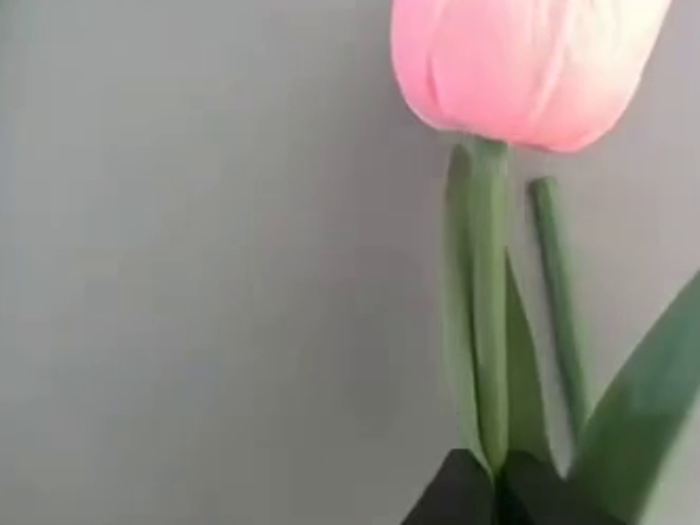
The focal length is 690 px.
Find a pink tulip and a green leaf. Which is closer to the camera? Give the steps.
Pink tulip: at (519, 47), depth ≈ 8.6 cm
Green leaf: at (641, 411), depth ≈ 13.4 cm
Comparison: 8.6 < 13.4
Answer: pink tulip
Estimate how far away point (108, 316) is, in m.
0.130
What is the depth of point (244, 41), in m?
0.124
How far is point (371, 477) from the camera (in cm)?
13.9
